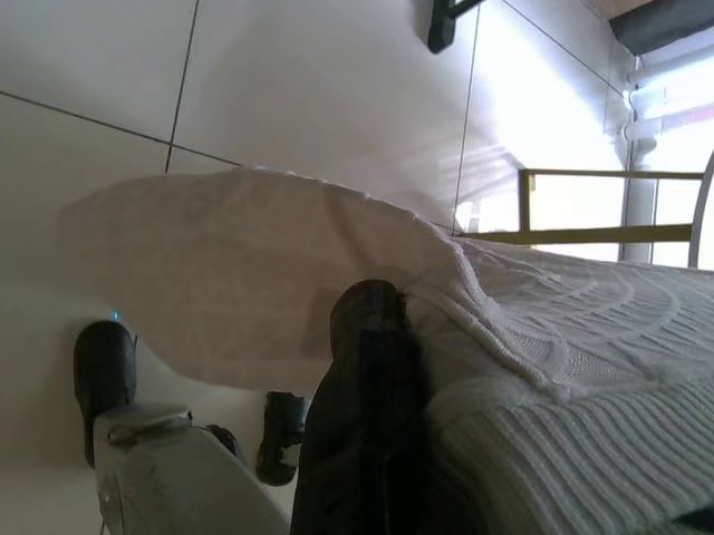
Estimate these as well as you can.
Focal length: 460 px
Looking at the surface at (529, 428) and the surface at (664, 147), the camera sits closer to the surface at (529, 428).
Comparing how far the surface at (550, 348) and the surface at (97, 388) are from the camera, the nearer is the surface at (550, 348).
Along the camera's viewing axis, the surface at (99, 125) is 55.7 cm out.
Of the surface at (321, 207) and the surface at (470, 17), the camera is closer to the surface at (321, 207).
